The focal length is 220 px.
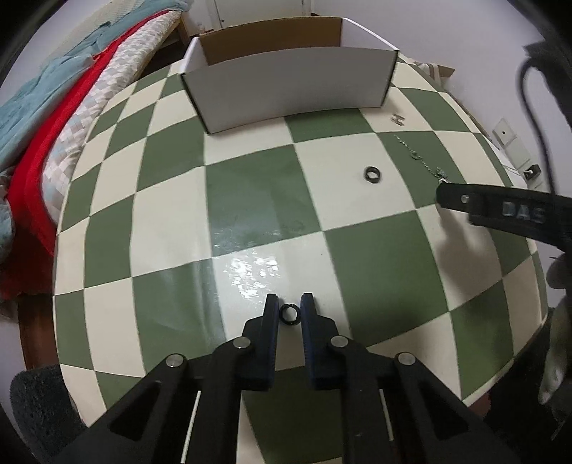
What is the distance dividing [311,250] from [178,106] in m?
0.234

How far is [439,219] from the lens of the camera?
0.143m

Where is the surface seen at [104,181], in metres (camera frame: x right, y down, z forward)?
(-0.211, -0.070, 0.179)

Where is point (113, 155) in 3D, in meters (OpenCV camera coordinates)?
(-0.216, -0.108, 0.191)

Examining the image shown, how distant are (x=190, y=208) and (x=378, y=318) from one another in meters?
0.156

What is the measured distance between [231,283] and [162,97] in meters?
0.278

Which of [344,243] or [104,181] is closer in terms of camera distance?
[344,243]

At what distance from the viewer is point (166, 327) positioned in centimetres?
13.0

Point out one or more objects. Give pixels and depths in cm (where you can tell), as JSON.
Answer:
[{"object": "small dark ring", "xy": [289, 314]}, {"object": "green-and-cream checked table", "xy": [172, 221], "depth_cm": 15.5}]

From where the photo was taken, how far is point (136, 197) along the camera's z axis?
0.544ft

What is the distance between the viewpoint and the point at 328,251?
0.462 ft

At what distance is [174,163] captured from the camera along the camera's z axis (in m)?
0.174

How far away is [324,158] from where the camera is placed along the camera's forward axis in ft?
0.537

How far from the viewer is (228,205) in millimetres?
156

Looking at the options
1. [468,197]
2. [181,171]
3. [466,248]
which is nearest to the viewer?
[468,197]

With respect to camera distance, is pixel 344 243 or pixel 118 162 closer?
pixel 344 243

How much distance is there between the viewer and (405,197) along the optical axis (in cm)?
15.0

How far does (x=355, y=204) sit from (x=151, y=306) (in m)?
0.167
